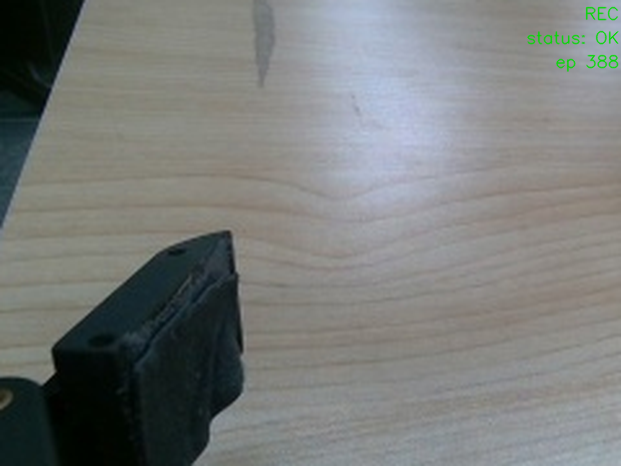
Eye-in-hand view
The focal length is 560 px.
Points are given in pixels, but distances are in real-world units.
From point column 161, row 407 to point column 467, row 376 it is 0.08 meters.
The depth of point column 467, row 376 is 0.13 meters.
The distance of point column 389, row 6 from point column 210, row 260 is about 0.23 meters.
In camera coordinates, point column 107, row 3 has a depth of 0.26 meters.
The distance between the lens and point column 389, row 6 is 0.28 meters.
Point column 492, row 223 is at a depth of 0.17 meters.
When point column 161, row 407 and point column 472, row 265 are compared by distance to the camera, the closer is point column 161, row 407.
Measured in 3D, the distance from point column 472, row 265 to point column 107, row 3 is 0.20 meters.
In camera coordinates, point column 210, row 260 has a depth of 0.09 meters.
